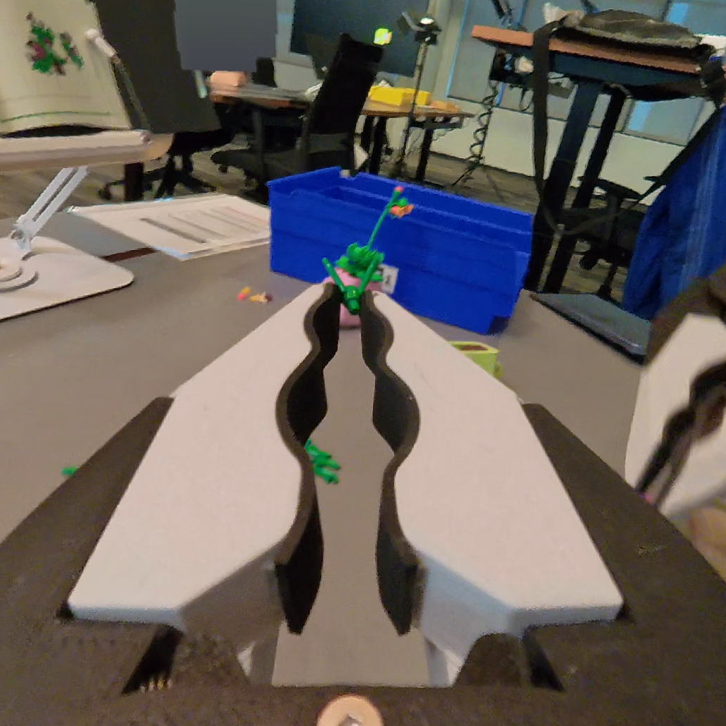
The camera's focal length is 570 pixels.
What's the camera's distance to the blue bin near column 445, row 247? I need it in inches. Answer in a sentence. The blue bin near column 445, row 247 has a depth from the camera of 22.9 in.
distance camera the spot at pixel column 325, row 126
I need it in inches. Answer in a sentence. From the viewpoint of this photo, the spot at pixel column 325, row 126 is 95.4 in away.
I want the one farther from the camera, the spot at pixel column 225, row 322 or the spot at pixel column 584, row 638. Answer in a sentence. Seen from the camera, of the spot at pixel column 225, row 322 and the spot at pixel column 584, row 638 the further one is the spot at pixel column 225, row 322.
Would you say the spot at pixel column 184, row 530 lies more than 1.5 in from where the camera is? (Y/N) Y
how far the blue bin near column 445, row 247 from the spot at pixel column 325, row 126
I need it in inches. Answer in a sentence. The segment joining the blue bin near column 445, row 247 and the spot at pixel column 325, row 126 has a length of 81.6 in.
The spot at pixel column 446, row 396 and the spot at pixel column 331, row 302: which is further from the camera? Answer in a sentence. Of the spot at pixel column 446, row 396 and the spot at pixel column 331, row 302, the more remote from the camera is the spot at pixel column 331, row 302.
